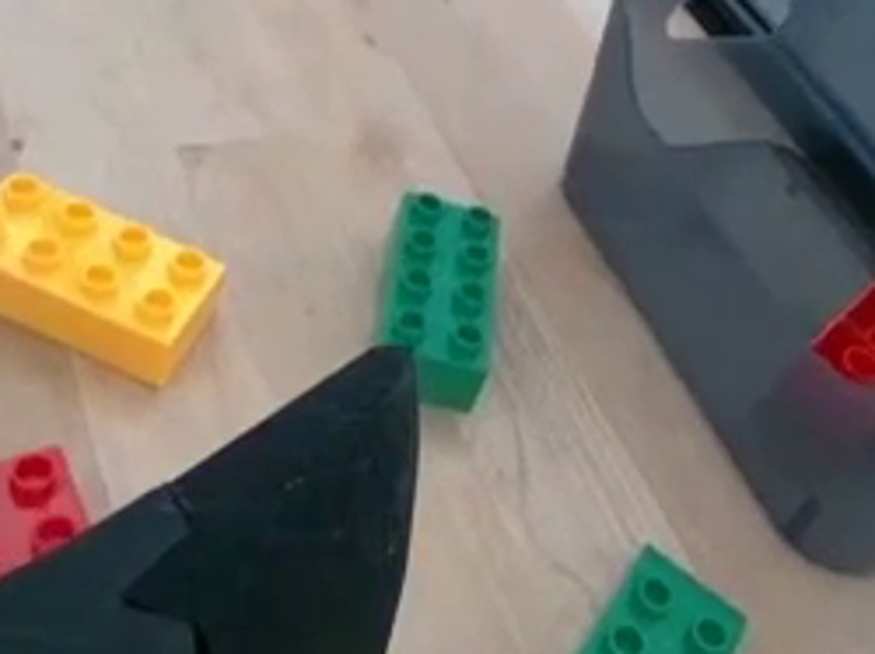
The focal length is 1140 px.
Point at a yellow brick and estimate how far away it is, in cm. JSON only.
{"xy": [50, 260], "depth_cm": 28.4}
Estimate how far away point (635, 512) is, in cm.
31.7
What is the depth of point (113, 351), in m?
0.289
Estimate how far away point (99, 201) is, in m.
0.330
